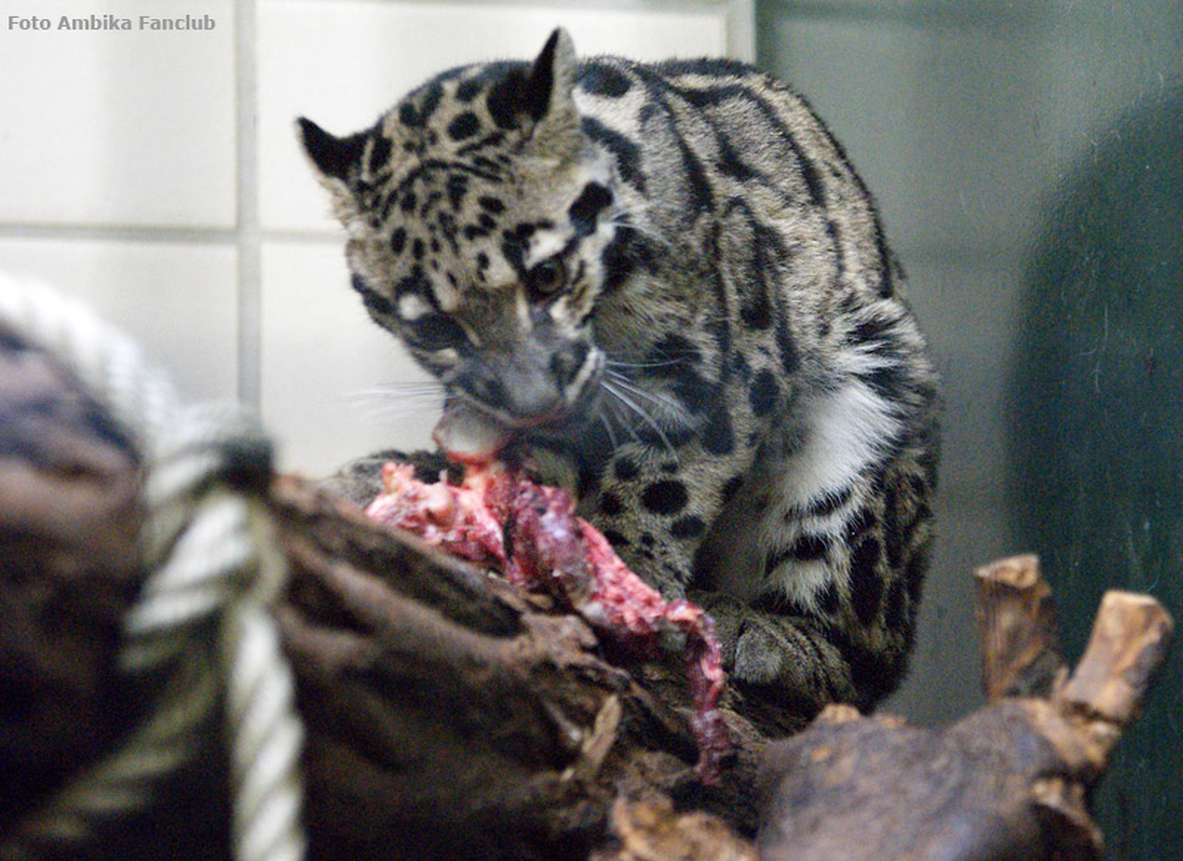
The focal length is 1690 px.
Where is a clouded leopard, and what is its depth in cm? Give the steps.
Location: (667, 338)
Opposite edges: (442, 77), (910, 645)
Size in pixels = √((910 - 442)² + (645 - 77)²) = 736 px
Actual size ≈ 38.3 cm
Depth = focal length · actual size / size in pixels = 1690 · 38.3 / 736 = 87.9 cm
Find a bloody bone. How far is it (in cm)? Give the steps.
Location: (559, 570)
Opposite edges: (388, 463), (722, 685)
Size in pixels = √((722 - 388)² + (685 - 463)²) = 401 px
Actual size ≈ 16.8 cm
Depth = focal length · actual size / size in pixels = 1690 · 16.8 / 401 = 70.8 cm
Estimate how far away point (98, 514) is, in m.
0.500
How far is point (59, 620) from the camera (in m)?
0.495
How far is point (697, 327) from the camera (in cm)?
88.4
